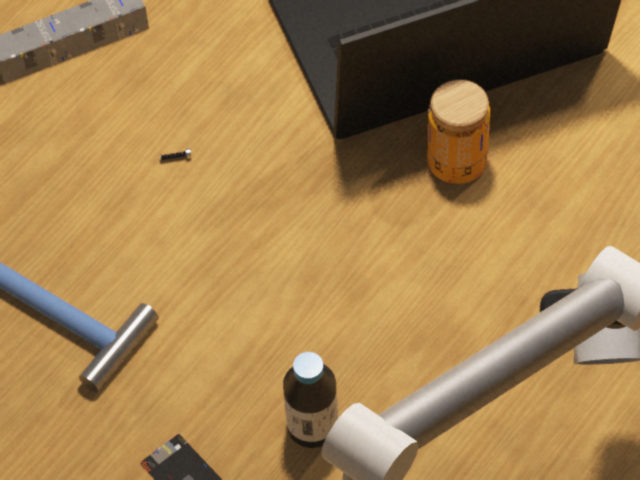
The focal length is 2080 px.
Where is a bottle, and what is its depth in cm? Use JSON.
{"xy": [310, 400], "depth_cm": 214.1}
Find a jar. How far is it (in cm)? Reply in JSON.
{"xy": [458, 132], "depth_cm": 231.5}
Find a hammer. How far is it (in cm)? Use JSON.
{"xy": [84, 326], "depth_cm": 228.4}
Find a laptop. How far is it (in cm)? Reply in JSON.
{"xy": [430, 49], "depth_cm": 232.1}
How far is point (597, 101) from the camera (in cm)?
245.8
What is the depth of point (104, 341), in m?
2.275
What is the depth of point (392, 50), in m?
2.289
